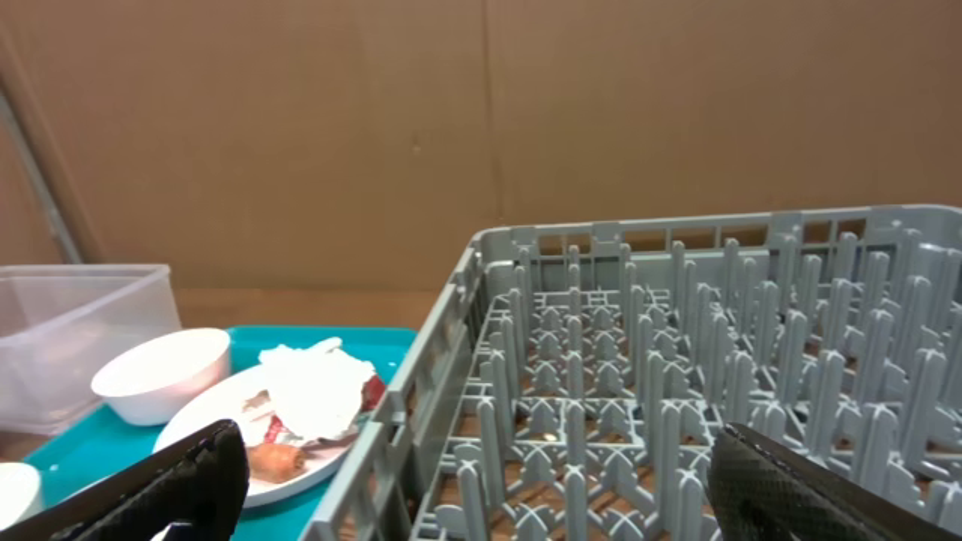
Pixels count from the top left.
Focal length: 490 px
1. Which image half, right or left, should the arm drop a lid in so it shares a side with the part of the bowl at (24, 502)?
left
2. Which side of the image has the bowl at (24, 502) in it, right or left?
left
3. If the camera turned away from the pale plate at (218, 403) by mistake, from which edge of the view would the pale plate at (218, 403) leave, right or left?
left
